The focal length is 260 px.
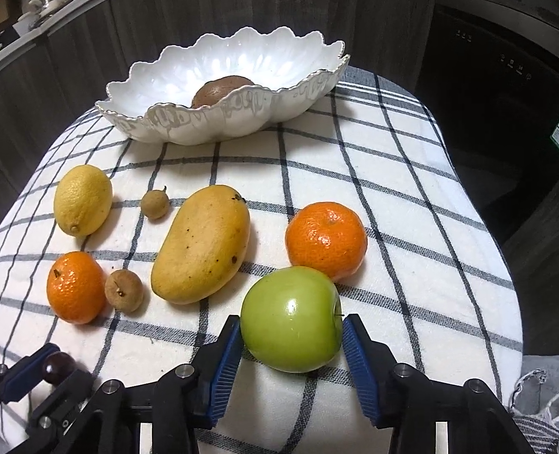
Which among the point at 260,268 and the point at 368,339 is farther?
the point at 260,268

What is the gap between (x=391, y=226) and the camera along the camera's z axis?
172 mm

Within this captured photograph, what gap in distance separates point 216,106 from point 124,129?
0.317 ft

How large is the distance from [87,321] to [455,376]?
22.9 cm

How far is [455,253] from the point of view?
155 mm

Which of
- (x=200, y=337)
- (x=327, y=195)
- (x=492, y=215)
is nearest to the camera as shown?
(x=200, y=337)

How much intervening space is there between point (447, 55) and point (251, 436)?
79.3cm

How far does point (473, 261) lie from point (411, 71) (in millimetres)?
798

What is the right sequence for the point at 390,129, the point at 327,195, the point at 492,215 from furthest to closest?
1. the point at 492,215
2. the point at 390,129
3. the point at 327,195

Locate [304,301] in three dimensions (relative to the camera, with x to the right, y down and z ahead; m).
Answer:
(0.009, 0.028, 0.097)

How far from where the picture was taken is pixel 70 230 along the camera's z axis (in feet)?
0.502

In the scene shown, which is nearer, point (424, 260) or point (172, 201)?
point (424, 260)

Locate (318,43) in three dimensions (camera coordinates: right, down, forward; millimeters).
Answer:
(47, -245, 281)

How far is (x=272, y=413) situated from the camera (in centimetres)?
10.6

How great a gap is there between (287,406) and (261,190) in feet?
0.492

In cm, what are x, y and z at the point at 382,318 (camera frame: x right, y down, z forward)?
(5.8, 5.1, 13.3)

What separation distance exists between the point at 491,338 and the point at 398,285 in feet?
0.257

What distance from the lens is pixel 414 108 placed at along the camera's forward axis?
0.283 metres

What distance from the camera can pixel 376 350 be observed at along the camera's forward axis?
0.082m

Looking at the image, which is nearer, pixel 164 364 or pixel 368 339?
pixel 368 339

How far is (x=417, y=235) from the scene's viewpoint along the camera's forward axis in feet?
0.547

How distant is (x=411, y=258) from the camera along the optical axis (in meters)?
0.156

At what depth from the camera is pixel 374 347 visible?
84mm
